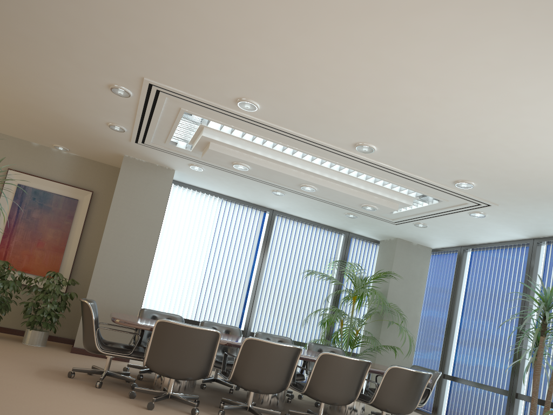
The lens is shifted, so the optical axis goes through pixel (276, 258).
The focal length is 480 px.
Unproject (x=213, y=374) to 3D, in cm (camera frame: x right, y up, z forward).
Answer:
(-104, -190, 782)

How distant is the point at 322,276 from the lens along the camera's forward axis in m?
8.44

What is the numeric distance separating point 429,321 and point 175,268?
4.83 m

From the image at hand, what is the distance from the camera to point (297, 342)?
882 centimetres

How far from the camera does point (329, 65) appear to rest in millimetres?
3650

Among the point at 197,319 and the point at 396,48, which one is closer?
the point at 396,48

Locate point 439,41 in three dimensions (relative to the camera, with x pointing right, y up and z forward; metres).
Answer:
(1.06, 1.41, 3.11)

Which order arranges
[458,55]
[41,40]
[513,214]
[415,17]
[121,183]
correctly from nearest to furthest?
[415,17] < [458,55] < [41,40] < [513,214] < [121,183]

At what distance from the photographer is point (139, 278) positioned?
286 inches

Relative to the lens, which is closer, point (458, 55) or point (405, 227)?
point (458, 55)

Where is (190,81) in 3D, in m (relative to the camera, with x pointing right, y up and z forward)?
(-0.80, 1.63, 4.42)

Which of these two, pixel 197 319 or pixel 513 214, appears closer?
pixel 513 214

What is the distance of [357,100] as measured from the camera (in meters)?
4.10

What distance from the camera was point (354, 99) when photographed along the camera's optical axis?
4098 millimetres

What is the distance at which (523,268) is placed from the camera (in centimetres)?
731

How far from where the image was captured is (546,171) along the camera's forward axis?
4690 millimetres

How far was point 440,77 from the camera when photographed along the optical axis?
11.5 feet

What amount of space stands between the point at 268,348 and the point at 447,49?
3.03 metres

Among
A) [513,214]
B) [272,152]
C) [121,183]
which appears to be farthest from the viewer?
[121,183]

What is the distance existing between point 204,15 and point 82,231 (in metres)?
5.41

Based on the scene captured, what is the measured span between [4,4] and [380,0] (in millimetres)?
2965

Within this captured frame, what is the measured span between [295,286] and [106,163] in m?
3.98

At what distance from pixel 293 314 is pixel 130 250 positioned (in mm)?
3258
